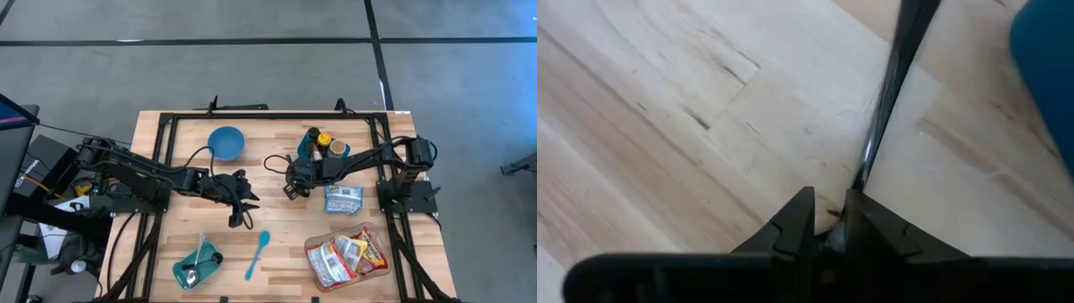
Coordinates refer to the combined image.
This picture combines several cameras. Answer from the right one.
(1) What is the distance that the fingertips are from the black utensil at (890,84) (centimetres)?
Solution: ~5.7 centimetres
